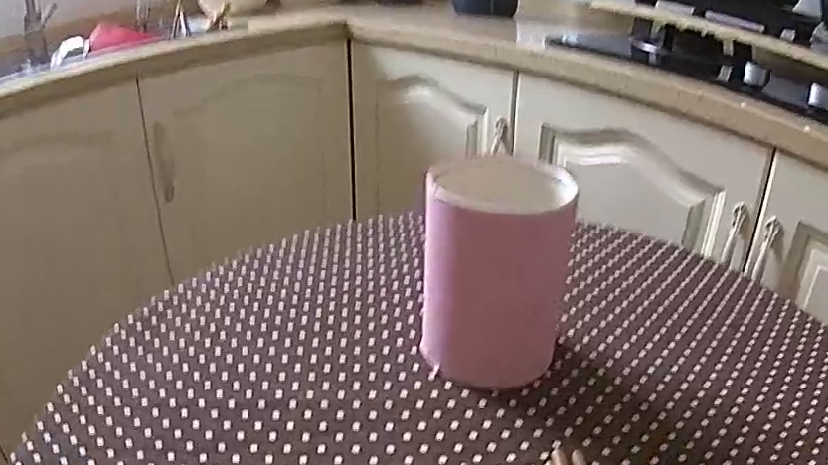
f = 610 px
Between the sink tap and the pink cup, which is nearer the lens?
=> the pink cup
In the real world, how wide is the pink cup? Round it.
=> 8 cm
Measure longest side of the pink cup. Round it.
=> 14 cm
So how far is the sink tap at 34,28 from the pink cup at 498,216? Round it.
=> 126 cm
